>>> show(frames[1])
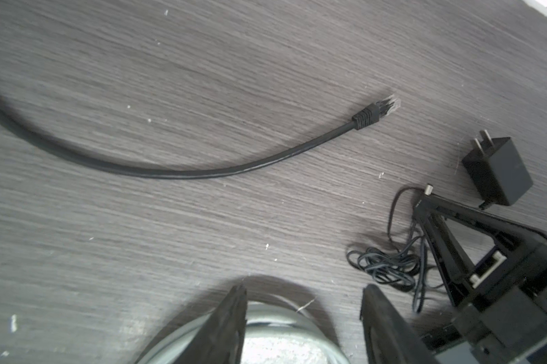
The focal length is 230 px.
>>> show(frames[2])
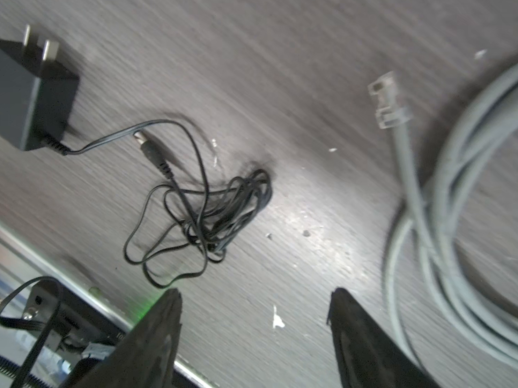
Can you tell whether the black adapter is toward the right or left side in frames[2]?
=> Left.
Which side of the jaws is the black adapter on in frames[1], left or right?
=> Right.
